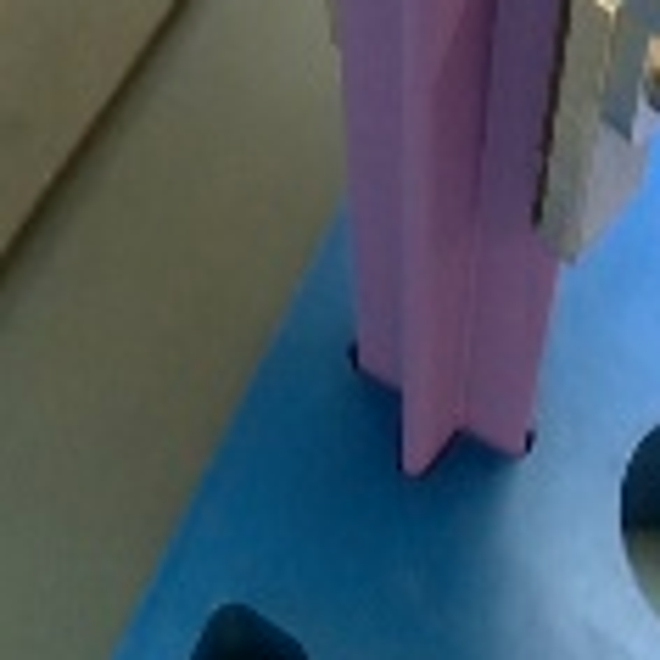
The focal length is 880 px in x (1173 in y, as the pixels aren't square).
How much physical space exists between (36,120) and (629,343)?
198 millimetres

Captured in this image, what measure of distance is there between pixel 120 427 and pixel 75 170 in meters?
0.080

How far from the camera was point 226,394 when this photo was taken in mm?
267

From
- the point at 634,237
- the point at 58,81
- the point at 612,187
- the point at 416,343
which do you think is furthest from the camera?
the point at 58,81

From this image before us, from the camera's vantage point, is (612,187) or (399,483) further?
(399,483)

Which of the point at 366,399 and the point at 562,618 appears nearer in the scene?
the point at 562,618

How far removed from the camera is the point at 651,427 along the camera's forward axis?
200 millimetres

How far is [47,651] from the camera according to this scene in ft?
0.783

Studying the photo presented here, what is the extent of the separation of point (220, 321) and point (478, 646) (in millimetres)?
127

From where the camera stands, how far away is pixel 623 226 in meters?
0.224

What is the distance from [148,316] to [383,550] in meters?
0.119

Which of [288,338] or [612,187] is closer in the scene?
[612,187]

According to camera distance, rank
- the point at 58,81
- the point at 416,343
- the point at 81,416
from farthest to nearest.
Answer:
the point at 58,81 > the point at 81,416 > the point at 416,343

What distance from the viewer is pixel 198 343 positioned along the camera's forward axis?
276 millimetres

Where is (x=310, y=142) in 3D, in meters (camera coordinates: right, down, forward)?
(-0.006, -0.049, 0.308)

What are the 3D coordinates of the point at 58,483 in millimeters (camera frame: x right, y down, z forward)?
(-76, 32, 259)

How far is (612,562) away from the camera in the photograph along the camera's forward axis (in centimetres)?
18.7

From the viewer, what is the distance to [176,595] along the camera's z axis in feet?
0.625

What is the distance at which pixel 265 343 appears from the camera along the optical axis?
274mm

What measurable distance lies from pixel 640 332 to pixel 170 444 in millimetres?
135

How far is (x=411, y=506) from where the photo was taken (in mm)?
194

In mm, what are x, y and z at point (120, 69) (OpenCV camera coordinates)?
(-75, -70, 320)
